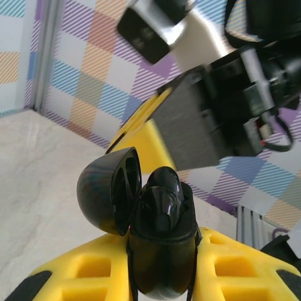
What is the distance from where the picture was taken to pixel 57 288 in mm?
55

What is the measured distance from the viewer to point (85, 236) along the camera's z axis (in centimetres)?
46.3

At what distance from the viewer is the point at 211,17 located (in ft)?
1.965

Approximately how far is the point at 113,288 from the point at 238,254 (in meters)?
0.035

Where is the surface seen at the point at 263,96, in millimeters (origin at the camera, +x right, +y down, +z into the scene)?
(70, -33, 148)

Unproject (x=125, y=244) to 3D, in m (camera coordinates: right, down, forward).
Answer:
(-0.008, 0.028, 0.074)

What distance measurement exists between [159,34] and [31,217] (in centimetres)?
41.7

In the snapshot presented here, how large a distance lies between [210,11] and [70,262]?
26.33 inches

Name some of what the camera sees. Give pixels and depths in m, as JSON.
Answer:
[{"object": "open black case", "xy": [160, 238], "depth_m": 0.065}]

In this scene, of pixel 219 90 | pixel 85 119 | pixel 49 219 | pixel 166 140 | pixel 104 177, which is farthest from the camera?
pixel 85 119

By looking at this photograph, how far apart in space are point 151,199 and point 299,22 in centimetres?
19.0

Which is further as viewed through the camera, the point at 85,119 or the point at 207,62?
the point at 85,119

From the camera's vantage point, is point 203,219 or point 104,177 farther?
point 203,219

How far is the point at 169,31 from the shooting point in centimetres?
16.8

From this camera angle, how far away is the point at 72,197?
1.762ft

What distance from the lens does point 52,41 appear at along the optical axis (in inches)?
29.41

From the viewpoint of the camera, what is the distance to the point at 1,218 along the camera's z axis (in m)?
0.435

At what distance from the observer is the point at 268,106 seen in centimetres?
15.0
